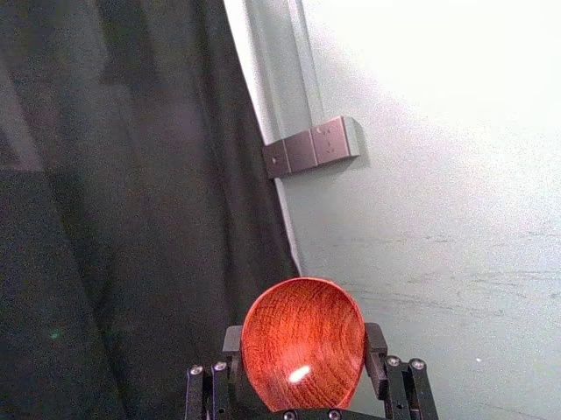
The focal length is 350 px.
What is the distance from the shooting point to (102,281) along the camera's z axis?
29.43 inches

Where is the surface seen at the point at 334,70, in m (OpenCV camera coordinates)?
(0.117, -0.303, 0.741)

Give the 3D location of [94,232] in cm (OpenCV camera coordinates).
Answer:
(-40.1, 4.7, 74.2)

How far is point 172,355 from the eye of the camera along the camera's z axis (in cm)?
81.9

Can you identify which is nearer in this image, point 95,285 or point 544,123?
point 544,123

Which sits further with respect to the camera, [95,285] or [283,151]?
[283,151]

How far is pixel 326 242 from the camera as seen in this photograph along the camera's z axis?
0.86 m

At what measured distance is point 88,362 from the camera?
72.1 cm

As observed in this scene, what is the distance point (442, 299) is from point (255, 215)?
18.59 inches

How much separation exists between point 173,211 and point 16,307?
1.164 ft

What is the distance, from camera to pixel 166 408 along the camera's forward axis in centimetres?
79.4

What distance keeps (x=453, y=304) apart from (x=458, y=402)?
21.4cm

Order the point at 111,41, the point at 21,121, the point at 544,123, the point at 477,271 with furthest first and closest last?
the point at 111,41
the point at 21,121
the point at 477,271
the point at 544,123

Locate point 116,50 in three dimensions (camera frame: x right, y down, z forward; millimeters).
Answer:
(-368, -362, 769)

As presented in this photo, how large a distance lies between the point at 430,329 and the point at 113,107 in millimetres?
833

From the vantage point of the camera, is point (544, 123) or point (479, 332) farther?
point (479, 332)

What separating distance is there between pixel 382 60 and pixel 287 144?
28.0 centimetres

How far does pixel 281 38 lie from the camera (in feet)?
2.68

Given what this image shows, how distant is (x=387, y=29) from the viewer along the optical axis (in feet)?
2.11

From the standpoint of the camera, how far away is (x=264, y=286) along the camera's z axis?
909 millimetres

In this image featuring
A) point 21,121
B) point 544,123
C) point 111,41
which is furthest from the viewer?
point 111,41

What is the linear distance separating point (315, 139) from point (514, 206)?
15.79 inches

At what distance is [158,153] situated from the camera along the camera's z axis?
0.81 meters
